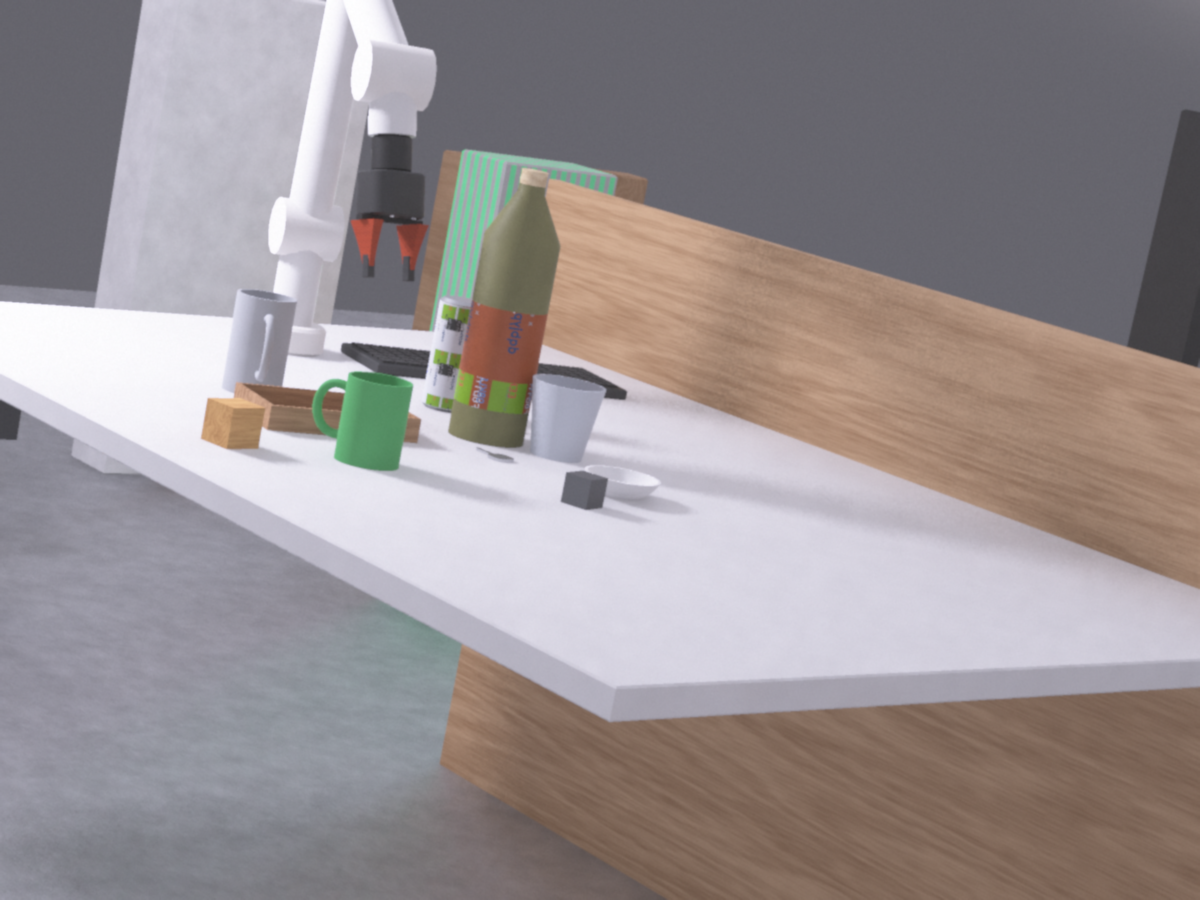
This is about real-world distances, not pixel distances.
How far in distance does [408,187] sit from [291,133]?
8.523 ft

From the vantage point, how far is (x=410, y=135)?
115.92 inches

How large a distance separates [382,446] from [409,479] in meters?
0.045

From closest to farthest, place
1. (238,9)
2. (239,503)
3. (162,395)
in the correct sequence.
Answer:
1. (239,503)
2. (162,395)
3. (238,9)

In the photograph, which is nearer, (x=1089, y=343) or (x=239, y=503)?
(x=239, y=503)

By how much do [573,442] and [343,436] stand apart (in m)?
0.329

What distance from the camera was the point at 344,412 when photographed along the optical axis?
267.8cm

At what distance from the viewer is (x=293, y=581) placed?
4.832 metres

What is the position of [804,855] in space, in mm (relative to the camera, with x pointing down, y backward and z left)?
(524, -3346, -264)

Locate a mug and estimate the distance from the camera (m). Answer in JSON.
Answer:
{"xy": [368, 419], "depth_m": 2.662}

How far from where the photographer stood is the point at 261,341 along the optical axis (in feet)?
9.601

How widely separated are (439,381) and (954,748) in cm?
77.1

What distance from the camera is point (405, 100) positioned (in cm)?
293.2

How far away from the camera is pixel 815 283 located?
3.357 metres

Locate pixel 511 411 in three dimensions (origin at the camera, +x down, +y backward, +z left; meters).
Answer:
(-0.043, -2.924, 0.100)

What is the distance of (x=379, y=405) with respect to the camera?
8.724 feet

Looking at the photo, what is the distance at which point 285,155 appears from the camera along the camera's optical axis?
5474mm

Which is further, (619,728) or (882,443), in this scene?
(619,728)

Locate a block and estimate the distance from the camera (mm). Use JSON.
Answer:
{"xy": [232, 423], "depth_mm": 2631}
